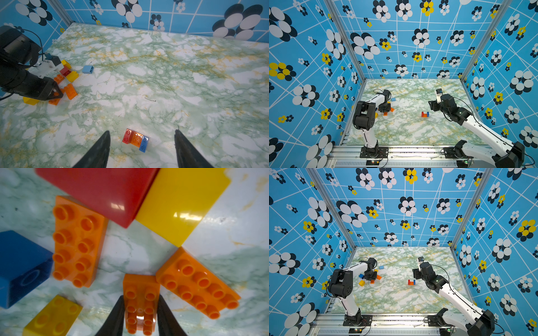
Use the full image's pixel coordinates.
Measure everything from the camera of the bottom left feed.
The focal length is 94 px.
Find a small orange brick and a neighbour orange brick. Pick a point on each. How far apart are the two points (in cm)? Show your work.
Small orange brick: pixel (140, 306), depth ≈ 8.5 cm
Neighbour orange brick: pixel (196, 284), depth ≈ 7.2 cm
Offset across the image ≈ 4.9 cm
Depth offset = 8.5 - 7.2 = 1.3 cm
Straight-line distance = √(offset across the image² + depth offset²) = √(4.9² + 1.3²) = 5.1 cm
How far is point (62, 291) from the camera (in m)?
0.104
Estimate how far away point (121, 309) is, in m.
0.077
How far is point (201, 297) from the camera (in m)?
0.076
